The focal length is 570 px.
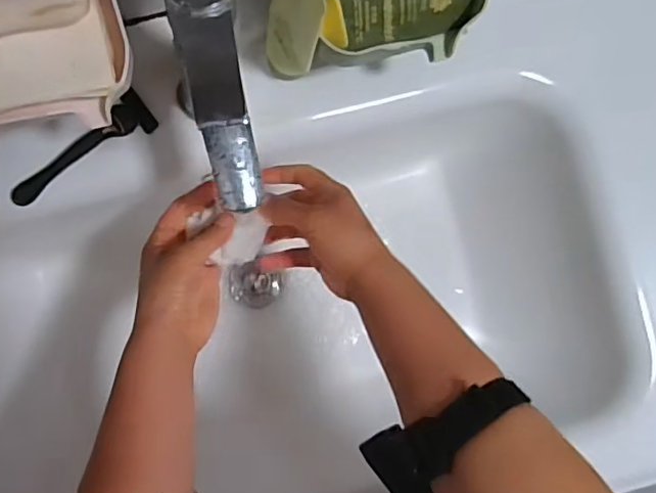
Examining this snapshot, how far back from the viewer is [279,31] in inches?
18.52

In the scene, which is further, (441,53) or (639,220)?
(639,220)

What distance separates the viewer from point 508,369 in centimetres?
64.6

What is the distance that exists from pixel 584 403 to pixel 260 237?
37.1cm

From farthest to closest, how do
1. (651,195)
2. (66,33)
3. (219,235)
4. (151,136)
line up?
(651,195), (151,136), (219,235), (66,33)

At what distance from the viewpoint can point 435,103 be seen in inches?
24.17

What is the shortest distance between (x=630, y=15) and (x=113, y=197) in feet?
1.92

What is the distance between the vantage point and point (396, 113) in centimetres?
62.6

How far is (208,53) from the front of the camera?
316 millimetres

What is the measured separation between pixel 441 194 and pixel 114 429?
1.418 ft

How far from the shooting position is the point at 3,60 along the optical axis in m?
0.33

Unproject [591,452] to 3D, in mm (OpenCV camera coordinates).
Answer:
(262, 211, 602)

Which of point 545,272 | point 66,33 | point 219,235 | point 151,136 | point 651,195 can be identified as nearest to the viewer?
point 66,33

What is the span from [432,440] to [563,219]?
1.004 ft

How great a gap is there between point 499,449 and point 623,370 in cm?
28.2

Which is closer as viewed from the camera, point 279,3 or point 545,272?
point 279,3

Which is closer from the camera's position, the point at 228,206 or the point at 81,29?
the point at 81,29

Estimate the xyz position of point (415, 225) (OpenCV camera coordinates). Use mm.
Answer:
(94, -21, 670)

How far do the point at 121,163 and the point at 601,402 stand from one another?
509mm

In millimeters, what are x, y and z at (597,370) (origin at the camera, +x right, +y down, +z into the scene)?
(256, 124, 584)

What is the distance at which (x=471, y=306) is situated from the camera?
66.2 centimetres

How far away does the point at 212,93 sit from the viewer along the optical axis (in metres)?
0.30

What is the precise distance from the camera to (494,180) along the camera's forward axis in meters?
0.61
